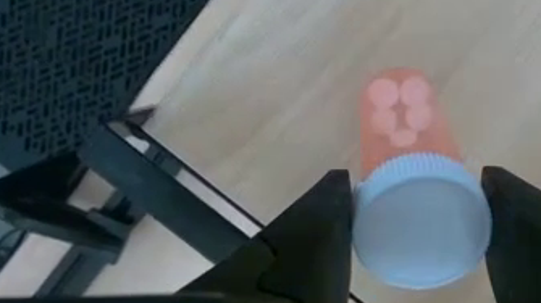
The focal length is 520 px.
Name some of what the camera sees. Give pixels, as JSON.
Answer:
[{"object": "red-pink bottle", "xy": [401, 123]}]

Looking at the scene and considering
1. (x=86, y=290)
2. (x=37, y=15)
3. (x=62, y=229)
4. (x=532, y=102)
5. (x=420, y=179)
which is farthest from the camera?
(x=37, y=15)

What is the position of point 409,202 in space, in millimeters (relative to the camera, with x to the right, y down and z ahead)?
(24, 9, 90)

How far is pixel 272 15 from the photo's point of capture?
0.156 m

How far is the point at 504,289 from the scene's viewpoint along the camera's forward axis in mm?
87

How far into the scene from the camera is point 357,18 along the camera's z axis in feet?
0.499

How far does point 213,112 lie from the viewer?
6.50 inches

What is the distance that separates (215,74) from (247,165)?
0.029 meters

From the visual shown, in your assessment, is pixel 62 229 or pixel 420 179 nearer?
pixel 420 179

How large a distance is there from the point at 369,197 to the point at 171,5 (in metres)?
0.539

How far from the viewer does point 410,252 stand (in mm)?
93

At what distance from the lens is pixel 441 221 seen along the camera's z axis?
0.090m

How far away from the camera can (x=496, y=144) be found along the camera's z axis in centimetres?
15.2

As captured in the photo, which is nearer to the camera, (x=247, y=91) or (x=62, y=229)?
(x=247, y=91)

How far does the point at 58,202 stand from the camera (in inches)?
12.71

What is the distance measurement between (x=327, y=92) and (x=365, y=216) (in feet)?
0.235

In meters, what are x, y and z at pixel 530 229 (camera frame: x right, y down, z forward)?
(0.039, 0.012, 0.073)

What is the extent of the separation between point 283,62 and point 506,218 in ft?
0.300
